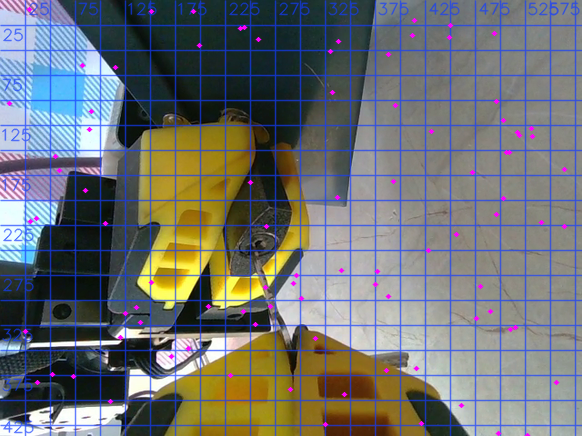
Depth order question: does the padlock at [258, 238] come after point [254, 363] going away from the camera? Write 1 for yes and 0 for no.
1
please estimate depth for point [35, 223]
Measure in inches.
27.3
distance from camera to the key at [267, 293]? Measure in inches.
4.2
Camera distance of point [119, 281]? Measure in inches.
4.4
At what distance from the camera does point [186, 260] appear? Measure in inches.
4.5
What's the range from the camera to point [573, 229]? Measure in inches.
4.5
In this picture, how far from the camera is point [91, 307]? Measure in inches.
5.4
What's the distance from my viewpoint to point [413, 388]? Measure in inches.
2.5
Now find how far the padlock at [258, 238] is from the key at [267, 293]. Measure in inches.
0.7
